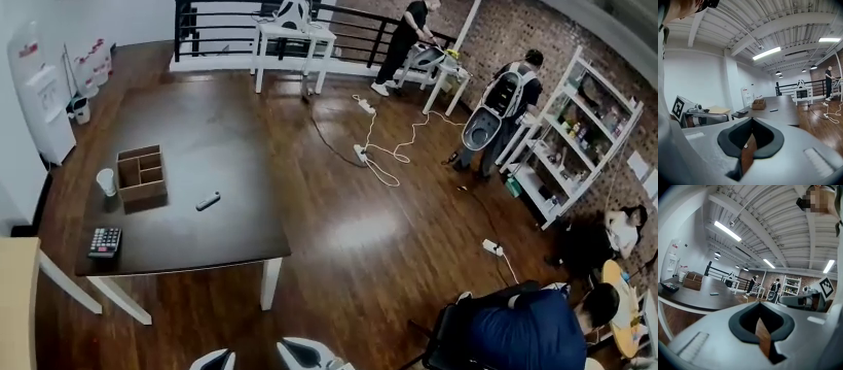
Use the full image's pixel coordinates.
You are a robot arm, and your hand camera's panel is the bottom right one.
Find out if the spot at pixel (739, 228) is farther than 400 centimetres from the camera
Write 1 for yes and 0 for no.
0

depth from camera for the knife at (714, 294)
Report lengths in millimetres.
About 511 millimetres

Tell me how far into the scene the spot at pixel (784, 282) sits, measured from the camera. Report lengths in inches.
About 122.2 inches

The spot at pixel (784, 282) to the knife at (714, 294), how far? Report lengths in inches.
About 143.9 inches

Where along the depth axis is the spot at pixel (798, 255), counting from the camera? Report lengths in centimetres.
About 197.1 centimetres

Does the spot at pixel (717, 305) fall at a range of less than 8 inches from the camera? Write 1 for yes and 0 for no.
0

